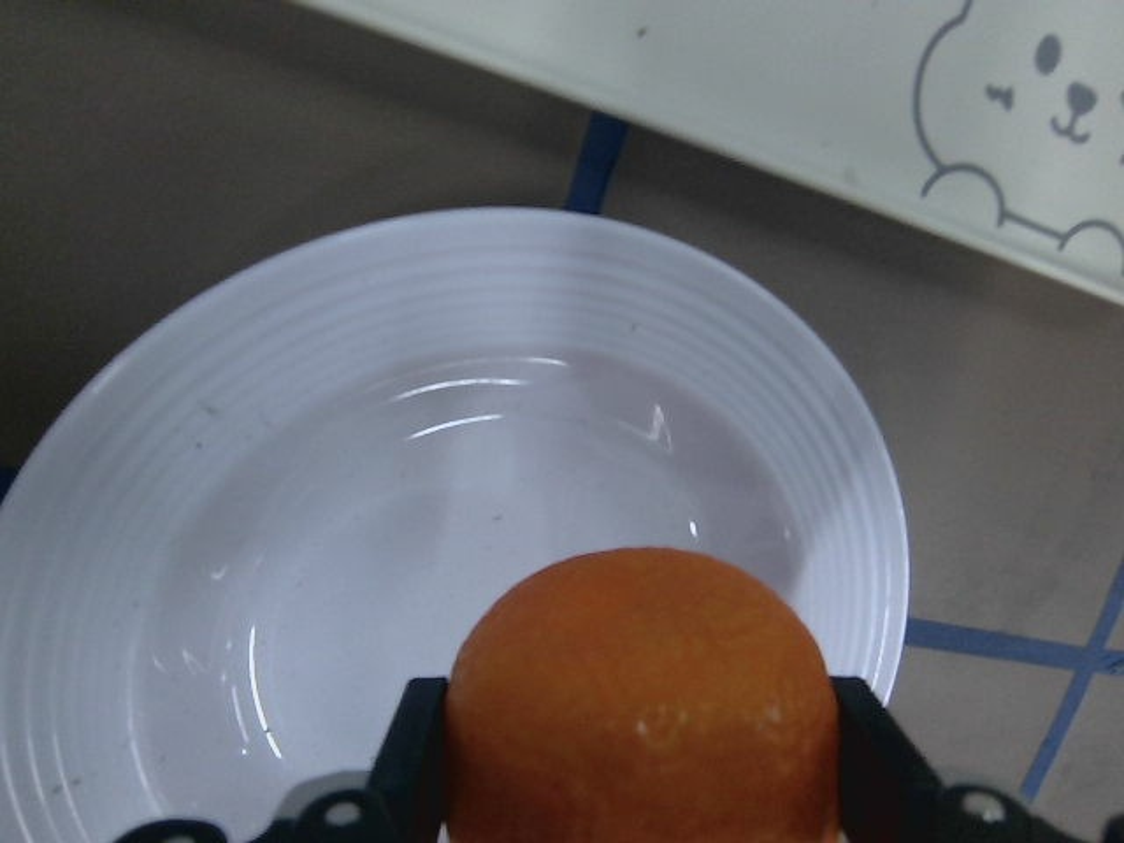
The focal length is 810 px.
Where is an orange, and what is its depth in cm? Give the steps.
Pixel: (641, 694)
Edge pixels: (448, 695), (833, 695)
Apparent size = 833 − 448 = 385 px
True size ≈ 6.6 cm
Depth = focal length × true size / apparent size = 810 × 6.6 / 385 = 13.9 cm
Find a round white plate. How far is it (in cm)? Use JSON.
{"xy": [264, 527], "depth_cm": 18.1}
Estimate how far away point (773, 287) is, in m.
0.23
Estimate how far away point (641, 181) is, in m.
0.21
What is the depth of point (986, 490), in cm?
26.8
